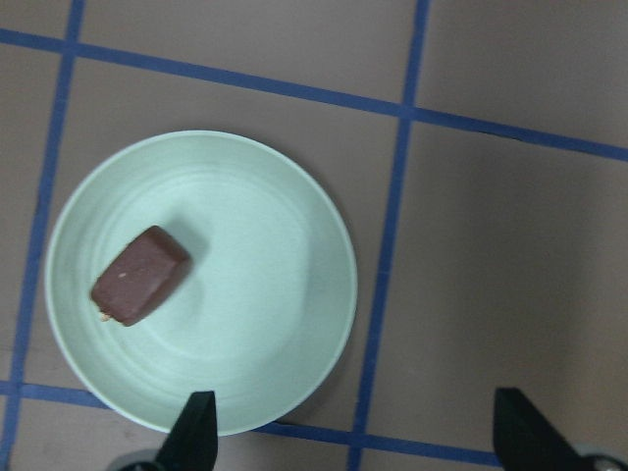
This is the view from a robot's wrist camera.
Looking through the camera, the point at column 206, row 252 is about thirty-two centimetres away.
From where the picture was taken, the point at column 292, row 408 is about thirty centimetres away.
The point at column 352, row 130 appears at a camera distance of thirty-three centimetres.
